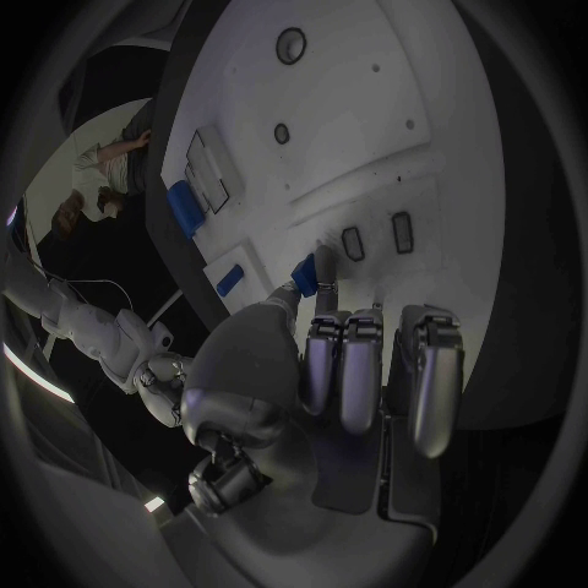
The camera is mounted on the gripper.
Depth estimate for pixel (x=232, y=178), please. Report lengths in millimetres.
141 millimetres
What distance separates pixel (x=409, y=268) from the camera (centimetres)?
10.5 centimetres
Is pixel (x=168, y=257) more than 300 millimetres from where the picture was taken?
Yes
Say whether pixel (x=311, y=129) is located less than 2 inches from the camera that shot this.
No
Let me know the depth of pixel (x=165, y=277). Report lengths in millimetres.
1151 millimetres
